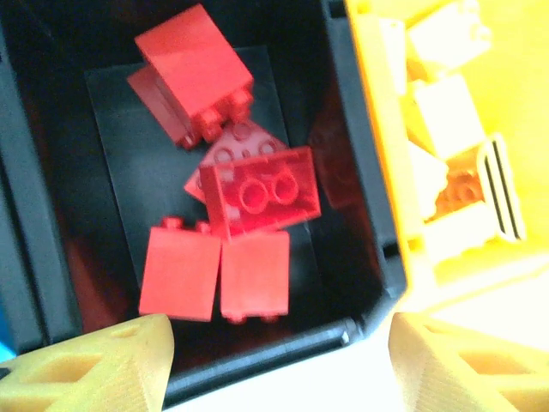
* **the yellow bin seen at 377,129 distance from viewpoint:** 123 mm
* **camera proximity the spot at pixel 247,130 vs the spot at pixel 93,268:** the spot at pixel 93,268
* **camera-to-spot at pixel 497,312 distance:** 225 mm
* **the yellow bin seen at 377,129 distance from the spot at pixel 244,89:** 58 mm
* **the spot at pixel 83,33 camera depth:** 141 mm
* **camera depth of the spot at pixel 133,299:** 163 mm
